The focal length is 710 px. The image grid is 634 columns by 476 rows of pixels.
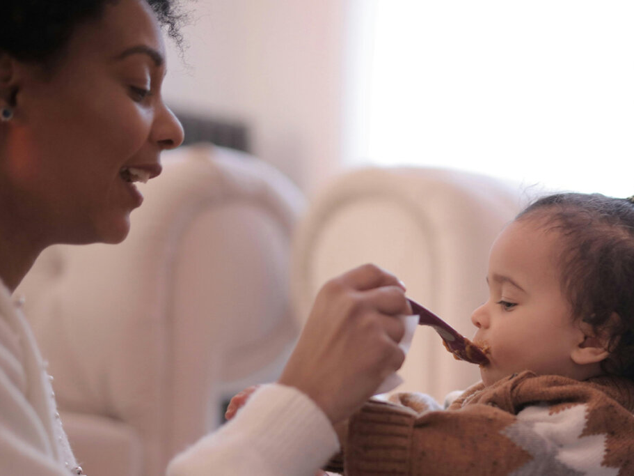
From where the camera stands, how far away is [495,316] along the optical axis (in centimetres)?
90

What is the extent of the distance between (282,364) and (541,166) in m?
0.94

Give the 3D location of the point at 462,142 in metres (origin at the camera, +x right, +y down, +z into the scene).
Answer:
(0.48, -0.32, 2.38)

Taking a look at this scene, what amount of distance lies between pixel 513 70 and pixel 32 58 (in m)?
1.77

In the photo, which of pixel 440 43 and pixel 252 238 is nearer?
pixel 252 238

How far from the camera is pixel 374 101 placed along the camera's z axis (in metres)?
2.94

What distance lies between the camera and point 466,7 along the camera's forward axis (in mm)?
2481

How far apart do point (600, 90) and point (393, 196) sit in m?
0.49

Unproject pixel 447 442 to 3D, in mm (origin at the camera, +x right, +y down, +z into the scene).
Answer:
(134, 209, 730)

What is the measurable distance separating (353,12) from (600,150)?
189cm

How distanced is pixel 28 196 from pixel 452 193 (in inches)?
35.5

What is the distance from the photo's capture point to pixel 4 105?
2.32 ft

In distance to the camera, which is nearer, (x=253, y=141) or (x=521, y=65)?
(x=521, y=65)

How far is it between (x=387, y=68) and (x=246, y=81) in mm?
944

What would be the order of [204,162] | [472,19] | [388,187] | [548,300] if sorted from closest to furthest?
[548,300] < [388,187] < [204,162] < [472,19]

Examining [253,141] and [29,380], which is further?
[253,141]

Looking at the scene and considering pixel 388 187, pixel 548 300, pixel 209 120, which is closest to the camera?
pixel 548 300

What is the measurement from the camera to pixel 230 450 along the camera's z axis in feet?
2.03

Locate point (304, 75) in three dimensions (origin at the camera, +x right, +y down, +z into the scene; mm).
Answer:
(-58, -752, 3305)

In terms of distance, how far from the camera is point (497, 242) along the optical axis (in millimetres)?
939

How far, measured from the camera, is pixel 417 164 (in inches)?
63.9

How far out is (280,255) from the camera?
79.7 inches

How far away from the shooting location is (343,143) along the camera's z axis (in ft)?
10.3
